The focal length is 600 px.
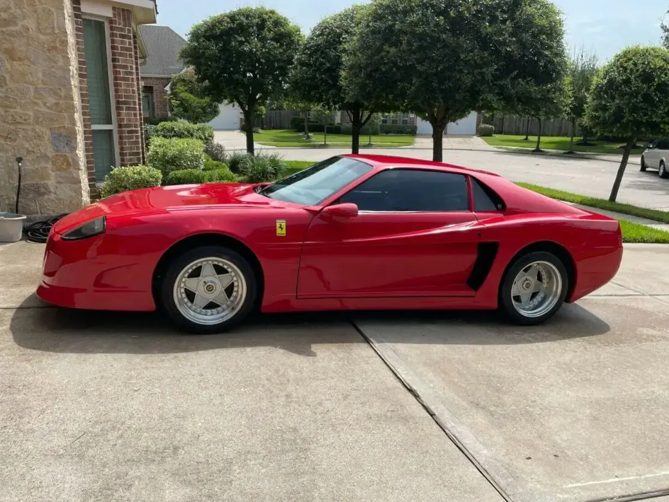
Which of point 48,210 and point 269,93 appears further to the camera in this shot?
point 269,93

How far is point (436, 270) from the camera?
16.2 feet

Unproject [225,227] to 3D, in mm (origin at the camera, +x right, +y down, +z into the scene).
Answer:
(-802, -175, 4445)

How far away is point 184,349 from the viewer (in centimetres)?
426

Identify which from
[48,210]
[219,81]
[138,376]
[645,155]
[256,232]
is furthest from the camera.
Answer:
[645,155]

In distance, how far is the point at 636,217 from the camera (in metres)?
12.2

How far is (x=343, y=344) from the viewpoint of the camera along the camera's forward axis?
4538 millimetres

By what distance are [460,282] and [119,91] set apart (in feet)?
23.0

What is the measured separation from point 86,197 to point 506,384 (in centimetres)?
640

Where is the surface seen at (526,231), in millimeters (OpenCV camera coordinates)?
(1608, -165, 5052)

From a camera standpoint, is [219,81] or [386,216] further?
[219,81]

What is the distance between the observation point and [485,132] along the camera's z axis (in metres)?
51.5

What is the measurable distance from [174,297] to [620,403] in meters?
3.11

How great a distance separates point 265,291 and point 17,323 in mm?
1873

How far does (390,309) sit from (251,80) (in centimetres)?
1449

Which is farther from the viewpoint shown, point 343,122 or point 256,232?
point 343,122

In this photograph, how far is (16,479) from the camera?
274 cm

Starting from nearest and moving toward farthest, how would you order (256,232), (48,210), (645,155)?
(256,232) < (48,210) < (645,155)

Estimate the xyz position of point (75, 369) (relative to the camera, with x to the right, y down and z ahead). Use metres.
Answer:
(-1.64, 0.75, 3.84)

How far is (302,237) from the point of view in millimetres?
4594

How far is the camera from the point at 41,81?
7622 mm

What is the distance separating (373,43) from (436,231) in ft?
24.6

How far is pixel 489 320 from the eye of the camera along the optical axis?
5.36m
